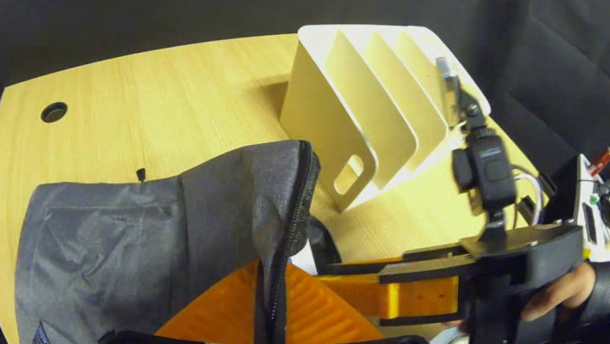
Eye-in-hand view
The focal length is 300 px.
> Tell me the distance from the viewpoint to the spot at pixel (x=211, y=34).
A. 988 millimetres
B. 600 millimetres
B.
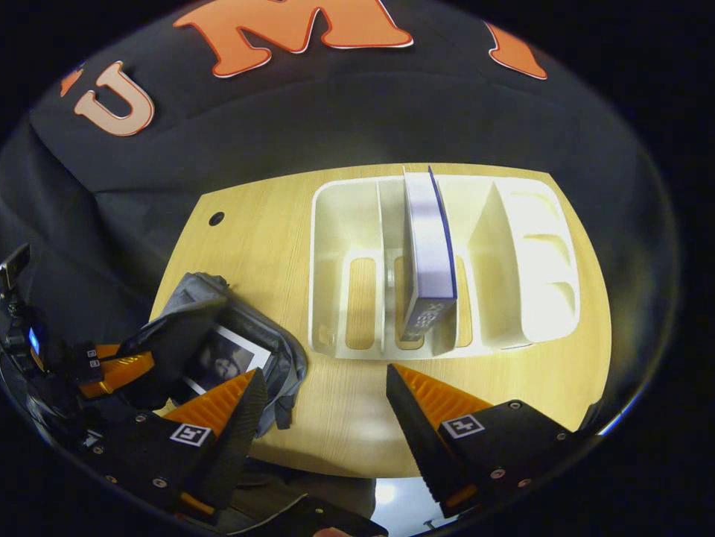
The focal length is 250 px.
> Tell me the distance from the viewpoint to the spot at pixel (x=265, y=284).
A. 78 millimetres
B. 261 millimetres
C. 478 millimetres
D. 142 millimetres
C.
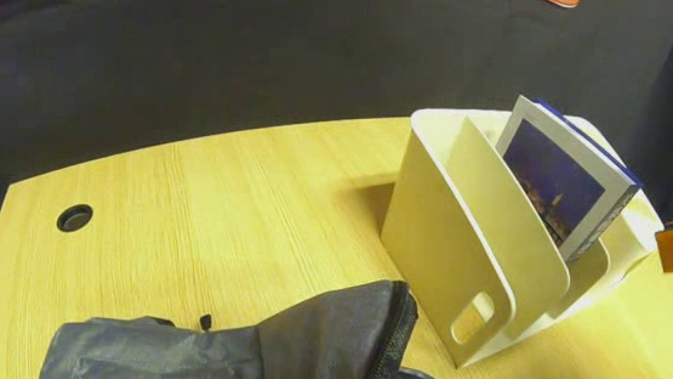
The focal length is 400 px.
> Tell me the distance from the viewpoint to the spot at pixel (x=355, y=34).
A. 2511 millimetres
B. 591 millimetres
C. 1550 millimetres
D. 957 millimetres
B.
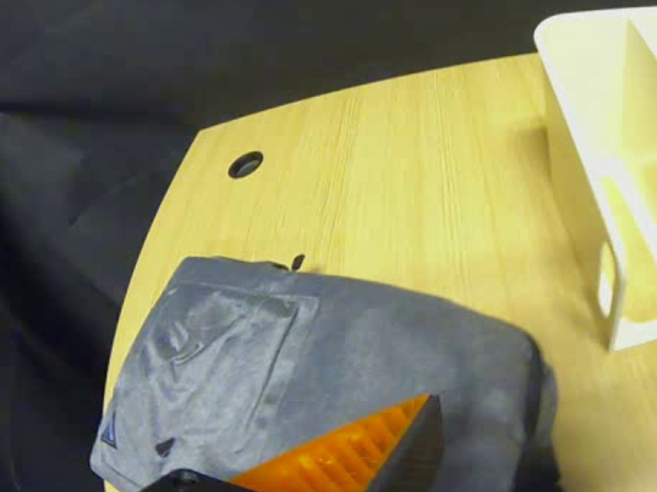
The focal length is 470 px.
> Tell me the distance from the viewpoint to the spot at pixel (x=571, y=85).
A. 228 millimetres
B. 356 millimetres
B.
